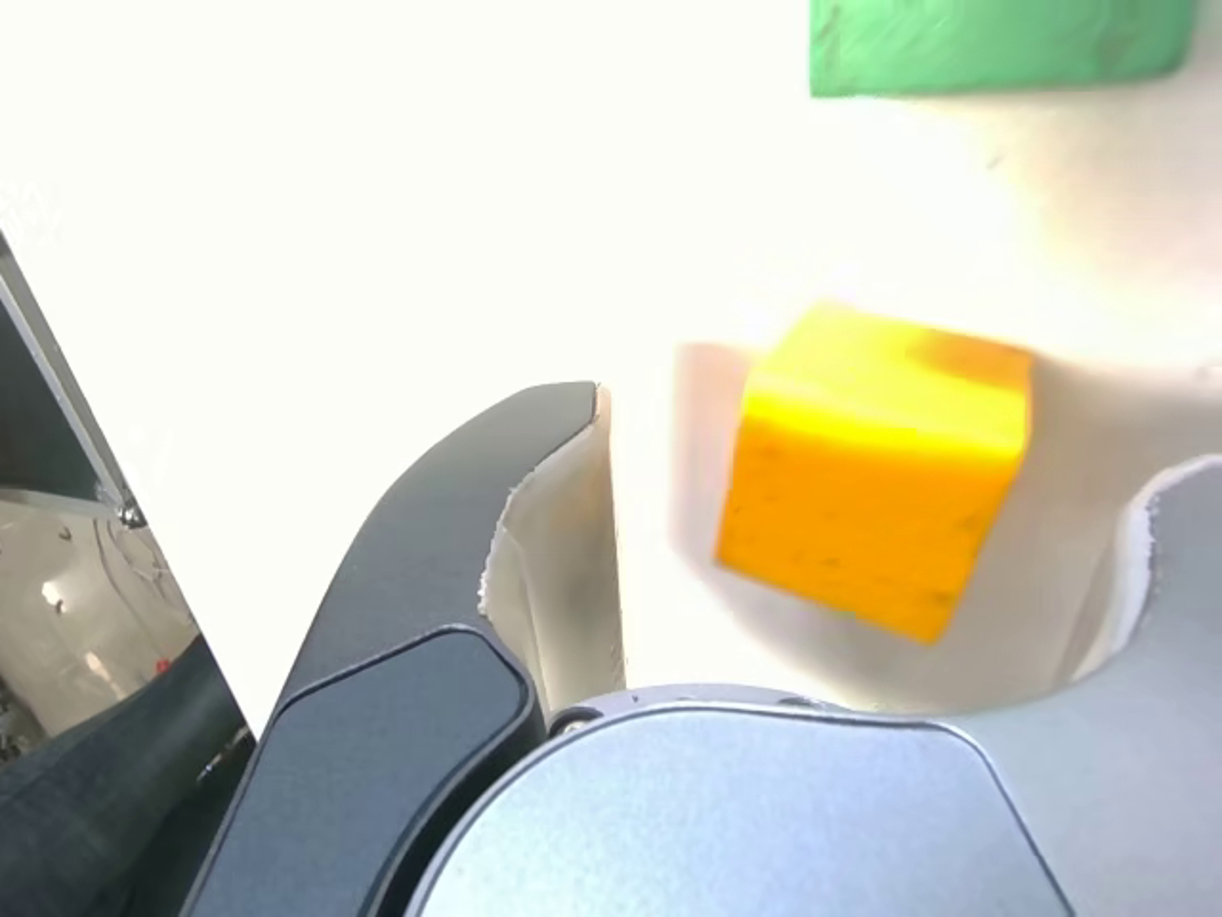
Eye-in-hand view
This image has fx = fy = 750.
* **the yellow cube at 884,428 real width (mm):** 37
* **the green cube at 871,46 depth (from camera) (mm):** 91
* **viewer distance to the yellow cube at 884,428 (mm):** 103
